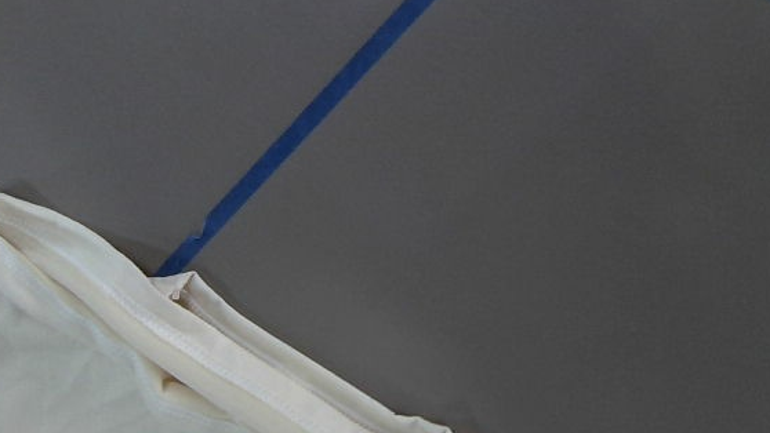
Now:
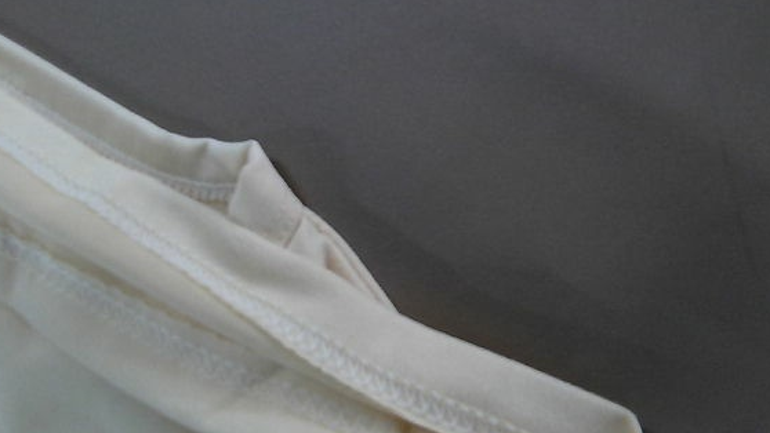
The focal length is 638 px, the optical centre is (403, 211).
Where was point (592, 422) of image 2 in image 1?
out of view
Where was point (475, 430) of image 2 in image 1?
out of view
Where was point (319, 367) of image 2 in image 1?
out of view
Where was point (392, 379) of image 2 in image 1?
out of view
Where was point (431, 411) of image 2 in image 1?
out of view
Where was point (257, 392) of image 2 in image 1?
out of view
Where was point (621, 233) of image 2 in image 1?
out of view
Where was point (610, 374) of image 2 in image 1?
out of view
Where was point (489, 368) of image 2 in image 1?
out of view
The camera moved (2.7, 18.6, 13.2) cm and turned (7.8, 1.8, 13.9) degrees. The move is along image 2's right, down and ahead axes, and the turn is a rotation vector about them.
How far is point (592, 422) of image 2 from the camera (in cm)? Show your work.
Match in image 1: out of view, so can't triangulate
Depth by eye ≈ 14.5 cm
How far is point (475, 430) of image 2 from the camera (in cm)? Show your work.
Match in image 1: out of view, so can't triangulate
Depth by eye ≈ 14.6 cm
